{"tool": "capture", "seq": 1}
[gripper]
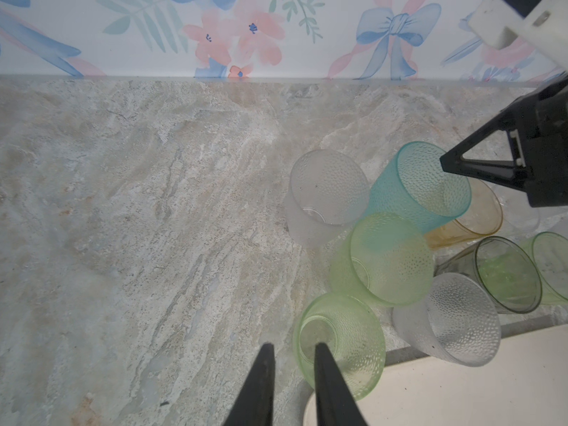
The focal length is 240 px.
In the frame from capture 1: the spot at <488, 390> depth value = 252 mm
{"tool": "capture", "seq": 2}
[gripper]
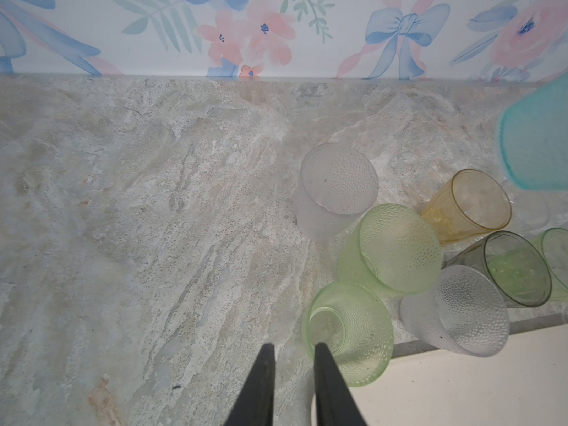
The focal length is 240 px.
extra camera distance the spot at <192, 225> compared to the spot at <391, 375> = 52 mm
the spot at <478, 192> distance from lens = 286 mm
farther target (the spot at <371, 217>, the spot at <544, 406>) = the spot at <544, 406>
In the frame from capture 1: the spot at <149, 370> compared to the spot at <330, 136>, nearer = the spot at <149, 370>
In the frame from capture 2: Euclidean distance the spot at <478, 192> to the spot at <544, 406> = 234 mm
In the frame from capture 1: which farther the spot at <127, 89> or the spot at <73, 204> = the spot at <127, 89>
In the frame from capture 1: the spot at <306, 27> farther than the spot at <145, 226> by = 92 mm
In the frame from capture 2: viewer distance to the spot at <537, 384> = 254 mm
